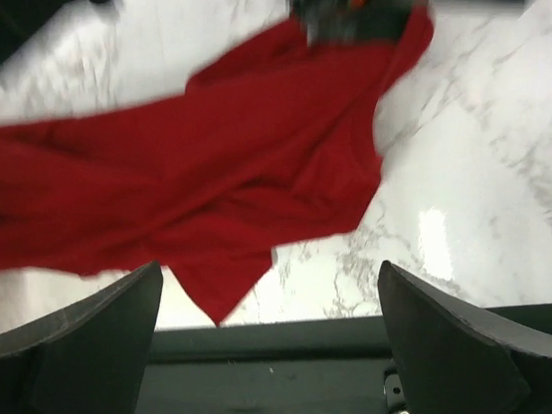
**distance camera the spot at (544, 191)
a: 12.3 inches
b: 17.9 inches**
a

**Is it the spot at (548, 101) or the spot at (186, 27) that's closer to the camera?
a: the spot at (548, 101)
b: the spot at (186, 27)**
a

**Estimate the camera's range to the spot at (285, 242).
a: 45.2 inches
b: 80.7 inches
c: 14.2 inches
d: 25.3 inches**
c

**Could you estimate how far the spot at (198, 279) is from the camera?
a: 48.6 inches
b: 8.5 inches
c: 15.2 inches
d: 27.2 inches**
c

**Give the depth of the spot at (143, 54) relative to the camera.
a: 16.4 inches
b: 8.0 inches**
a

**How far does the camera sit from the spot at (472, 231)?
a: 12.8 inches
b: 7.5 inches**
a

